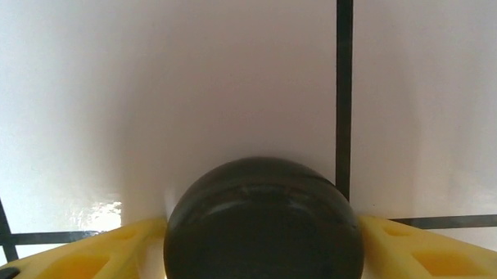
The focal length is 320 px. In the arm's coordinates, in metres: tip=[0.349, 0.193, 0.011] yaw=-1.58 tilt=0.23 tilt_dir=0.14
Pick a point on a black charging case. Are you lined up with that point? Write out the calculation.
Black charging case: at (263, 234)
Where the gripper would land: (259, 233)
Offset right in the image ≈ 0.001 m
Offset up in the image ≈ 0.009 m
Image right, in the arm's axes = (cos(yaw), sin(yaw)) = (cos(-1.58), sin(-1.58)) = (-0.009, -1.000)
Image up, in the arm's axes = (-sin(yaw), cos(yaw)) = (1.000, -0.009)
Move = offset right · image right + offset up · image up = 0.001 · (-0.009, -1.000) + 0.009 · (1.000, -0.009) = (0.009, -0.001) m
New position = tip + move = (0.349, 0.193) + (0.009, -0.001) = (0.358, 0.192) m
Distance to move = √(0.009² + (-0.001)²) = 0.009 m
Lined up (within 0.02 m)? 0.009 < 0.02, so yes
